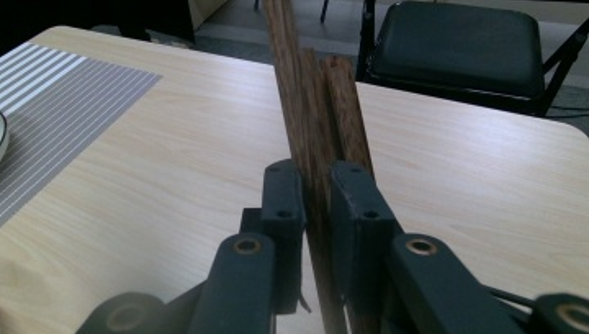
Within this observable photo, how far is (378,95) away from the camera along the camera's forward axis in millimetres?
426

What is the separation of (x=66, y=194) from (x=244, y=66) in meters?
0.269

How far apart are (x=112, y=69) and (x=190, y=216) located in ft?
1.004

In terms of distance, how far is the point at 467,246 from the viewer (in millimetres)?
294

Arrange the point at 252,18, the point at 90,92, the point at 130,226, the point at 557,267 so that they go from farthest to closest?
the point at 252,18
the point at 90,92
the point at 130,226
the point at 557,267

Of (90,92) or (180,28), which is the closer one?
(90,92)

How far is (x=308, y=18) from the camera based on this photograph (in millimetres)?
1889

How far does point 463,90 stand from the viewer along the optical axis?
2.668 ft

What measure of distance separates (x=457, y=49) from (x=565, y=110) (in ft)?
2.514

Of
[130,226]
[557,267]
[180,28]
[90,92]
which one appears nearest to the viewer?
[557,267]

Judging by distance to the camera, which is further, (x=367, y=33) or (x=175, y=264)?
(x=367, y=33)

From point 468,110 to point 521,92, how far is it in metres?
0.502

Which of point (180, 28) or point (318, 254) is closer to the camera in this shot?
point (318, 254)

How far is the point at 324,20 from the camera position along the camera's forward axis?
1.867 m

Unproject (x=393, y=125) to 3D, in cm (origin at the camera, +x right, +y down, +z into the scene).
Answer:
(10.7, -4.5, 39.1)

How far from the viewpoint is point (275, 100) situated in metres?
0.432

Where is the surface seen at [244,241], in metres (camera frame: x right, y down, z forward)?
(-0.010, 0.015, 0.070)

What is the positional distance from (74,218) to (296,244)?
0.335m

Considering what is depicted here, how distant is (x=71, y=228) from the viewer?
32.7 cm

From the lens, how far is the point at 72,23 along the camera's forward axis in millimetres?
1531

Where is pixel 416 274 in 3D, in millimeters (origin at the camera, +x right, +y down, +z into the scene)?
(21, 18, 61)

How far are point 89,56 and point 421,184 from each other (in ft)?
1.679

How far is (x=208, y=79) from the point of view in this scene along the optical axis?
47.1 cm
